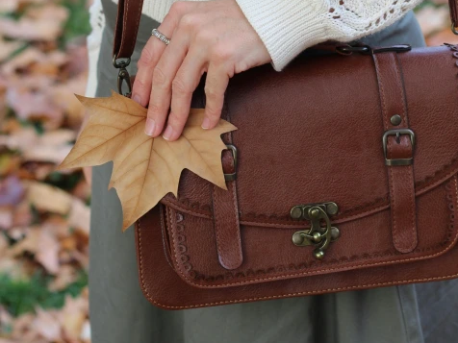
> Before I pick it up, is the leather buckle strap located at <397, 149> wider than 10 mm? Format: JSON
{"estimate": true}
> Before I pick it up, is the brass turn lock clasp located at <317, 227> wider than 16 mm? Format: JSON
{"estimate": true}
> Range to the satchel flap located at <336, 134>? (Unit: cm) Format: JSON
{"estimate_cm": 100.0}
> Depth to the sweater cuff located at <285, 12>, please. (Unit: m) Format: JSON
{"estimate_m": 0.959}
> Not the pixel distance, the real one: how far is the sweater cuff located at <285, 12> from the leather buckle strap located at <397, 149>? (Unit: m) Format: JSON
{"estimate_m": 0.143}
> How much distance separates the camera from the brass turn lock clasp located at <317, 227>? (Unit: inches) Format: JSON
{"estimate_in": 39.4}
